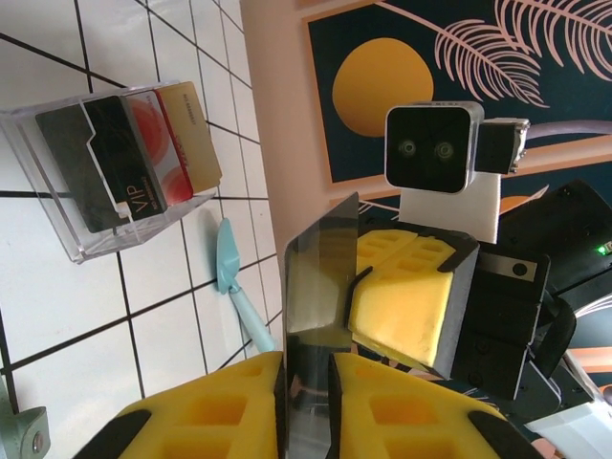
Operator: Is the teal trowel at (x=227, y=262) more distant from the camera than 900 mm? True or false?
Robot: False.
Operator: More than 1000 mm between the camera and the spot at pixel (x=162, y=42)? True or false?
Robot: False.
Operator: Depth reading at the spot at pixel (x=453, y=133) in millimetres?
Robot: 176 mm.
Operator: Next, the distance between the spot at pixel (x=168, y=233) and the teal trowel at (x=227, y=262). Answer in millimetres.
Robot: 105 mm.
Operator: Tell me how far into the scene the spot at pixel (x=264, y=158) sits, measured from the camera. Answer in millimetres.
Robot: 737 mm.
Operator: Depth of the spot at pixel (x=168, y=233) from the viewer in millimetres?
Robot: 377 mm.
